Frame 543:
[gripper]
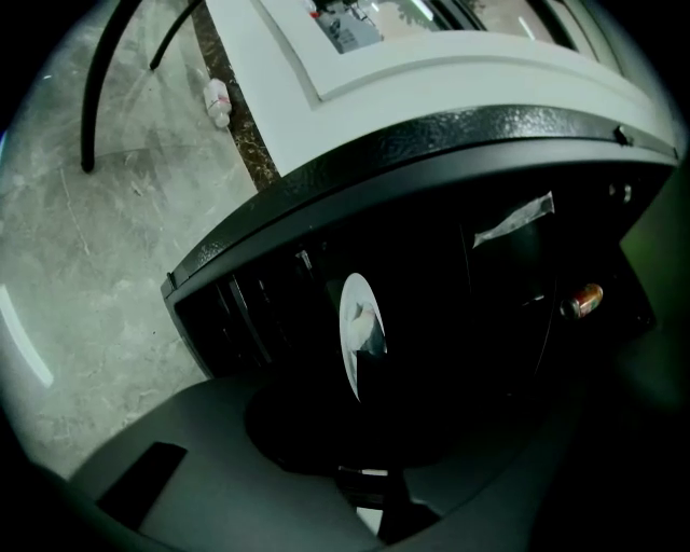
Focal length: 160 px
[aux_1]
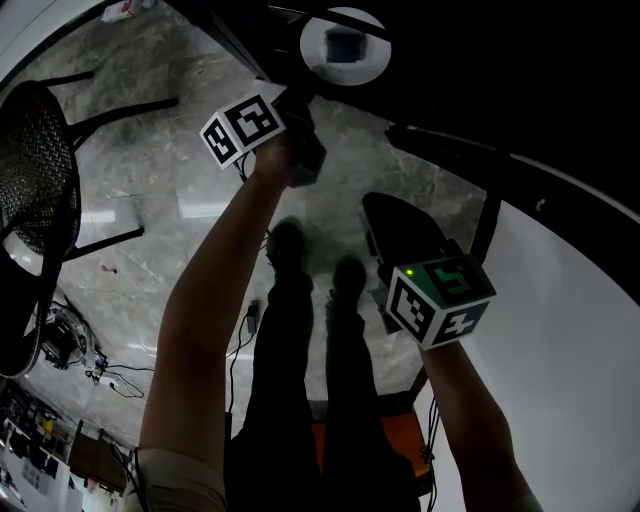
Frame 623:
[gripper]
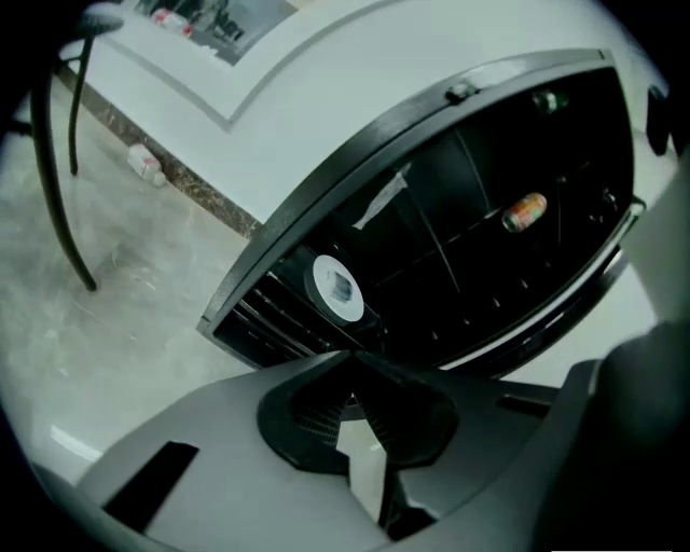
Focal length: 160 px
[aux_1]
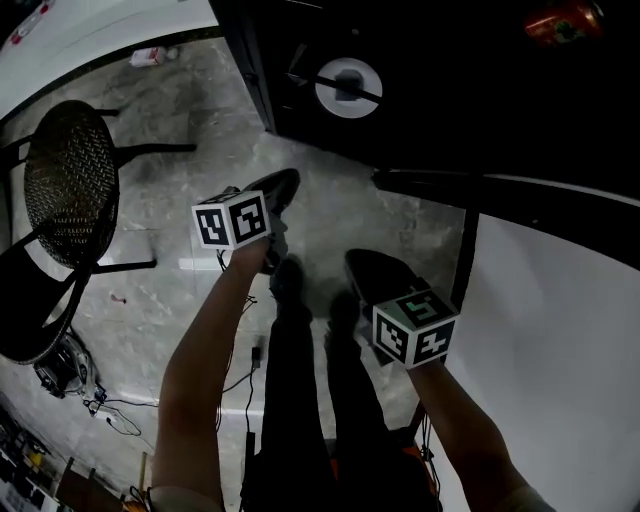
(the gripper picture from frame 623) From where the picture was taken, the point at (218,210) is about four hundred forty-three millimetres away.
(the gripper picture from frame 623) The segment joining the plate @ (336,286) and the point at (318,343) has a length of two hundred fifty-five millimetres.
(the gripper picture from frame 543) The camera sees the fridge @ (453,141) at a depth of forty-six millimetres.
